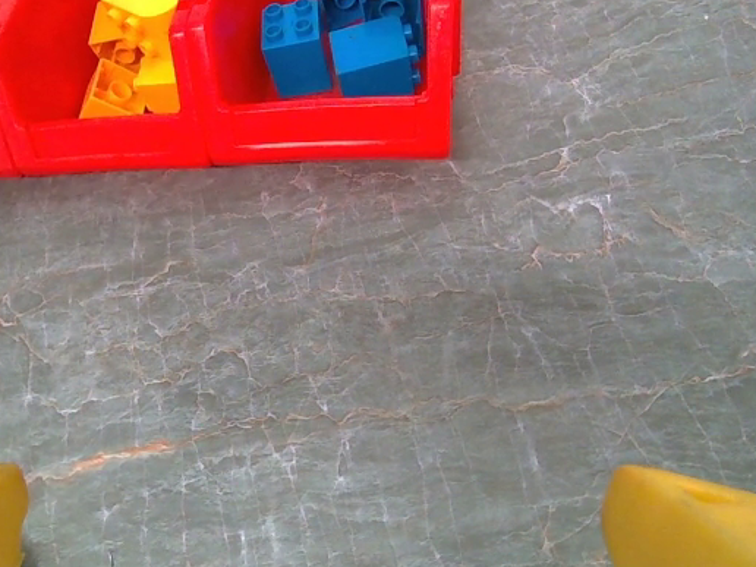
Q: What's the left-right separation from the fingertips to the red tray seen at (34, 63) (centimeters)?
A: 16.0cm left to line up with the red tray seen at (34, 63).
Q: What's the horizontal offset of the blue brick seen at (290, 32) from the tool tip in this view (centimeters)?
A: Around 1.3cm left.
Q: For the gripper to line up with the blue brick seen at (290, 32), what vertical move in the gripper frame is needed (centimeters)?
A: I'd say 5.7cm up.
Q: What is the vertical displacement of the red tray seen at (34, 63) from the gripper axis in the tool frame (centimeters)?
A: About 4.1cm up.
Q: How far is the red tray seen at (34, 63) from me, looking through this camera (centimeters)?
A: I'd estimate 32.2cm.
